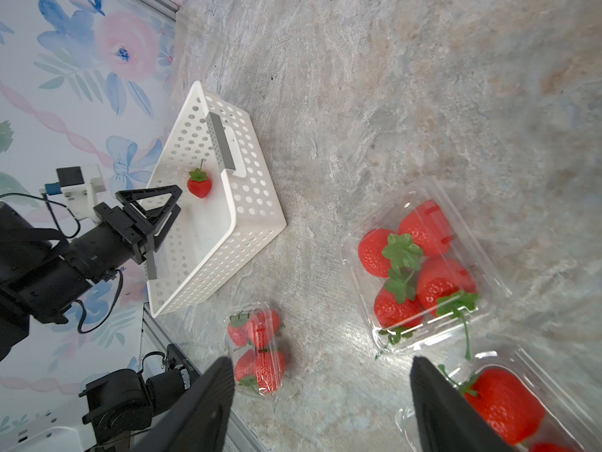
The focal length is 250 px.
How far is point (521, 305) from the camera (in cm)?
17.6
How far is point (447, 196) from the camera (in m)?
0.208
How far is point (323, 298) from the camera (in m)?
0.290
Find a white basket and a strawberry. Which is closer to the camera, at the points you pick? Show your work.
White basket: pixel (233, 215), depth ≈ 26.2 cm
Strawberry: pixel (426, 223), depth ≈ 18.1 cm
Compare the depths: 18.1 < 26.2
Answer: strawberry
